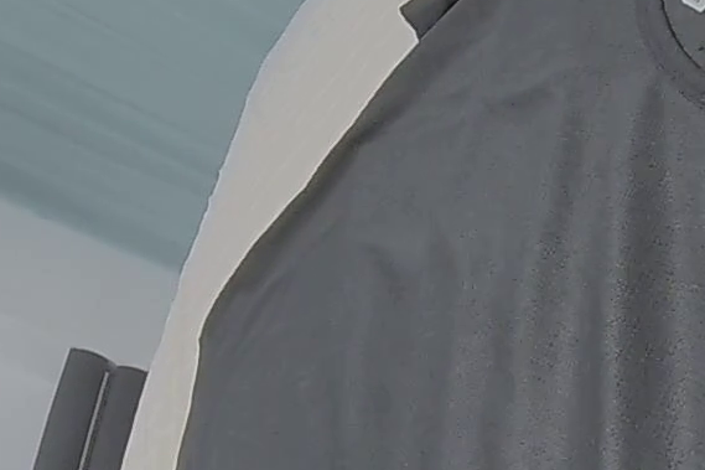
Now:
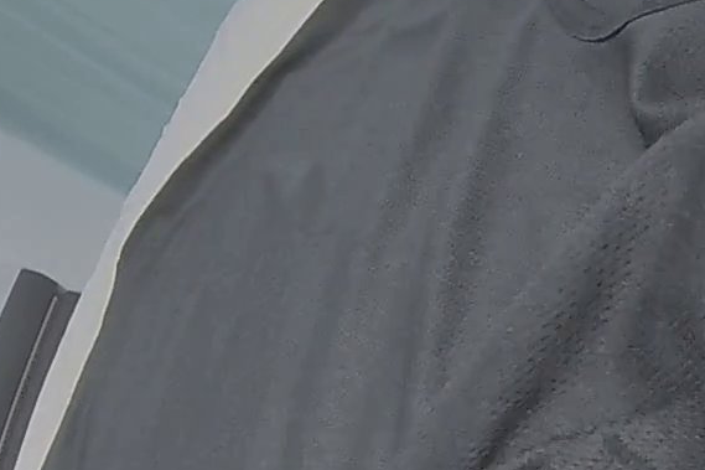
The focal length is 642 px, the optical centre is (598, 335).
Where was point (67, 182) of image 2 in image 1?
[107, 261]
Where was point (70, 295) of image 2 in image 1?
[128, 371]
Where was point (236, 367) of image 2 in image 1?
[391, 439]
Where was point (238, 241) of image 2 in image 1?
[357, 315]
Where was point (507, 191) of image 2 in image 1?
[677, 260]
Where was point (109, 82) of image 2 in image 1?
[138, 159]
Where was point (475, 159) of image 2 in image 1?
[630, 229]
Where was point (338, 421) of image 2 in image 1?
out of view
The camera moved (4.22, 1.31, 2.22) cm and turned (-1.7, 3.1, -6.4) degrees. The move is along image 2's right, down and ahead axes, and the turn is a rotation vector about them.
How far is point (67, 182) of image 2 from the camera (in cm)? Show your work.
Match in image 1: (107, 261)
Lens distortion: too large to triangulate
Depth ≈ 201.4 cm
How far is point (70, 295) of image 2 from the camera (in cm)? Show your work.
Match in image 1: (128, 371)
Lens distortion: too large to triangulate
Depth ≈ 192.3 cm
